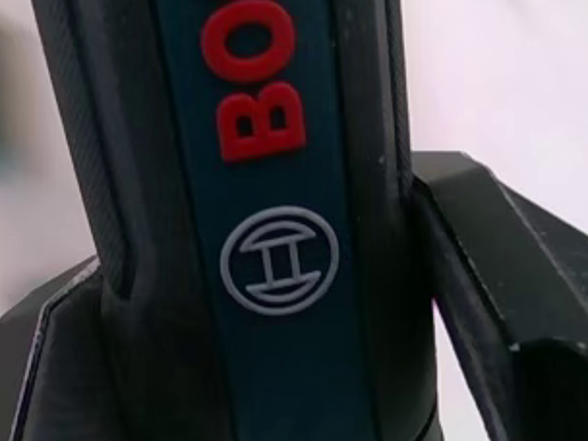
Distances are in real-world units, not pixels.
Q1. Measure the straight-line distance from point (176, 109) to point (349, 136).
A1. 1.5 centimetres

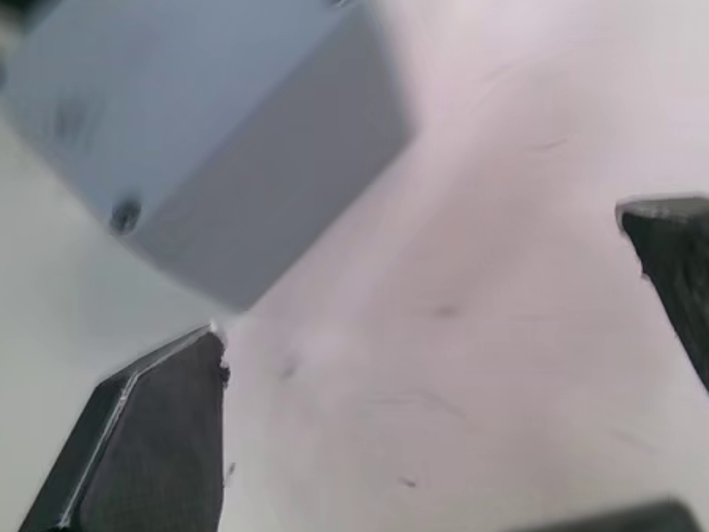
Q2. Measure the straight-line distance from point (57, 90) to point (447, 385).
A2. 10.8 centimetres

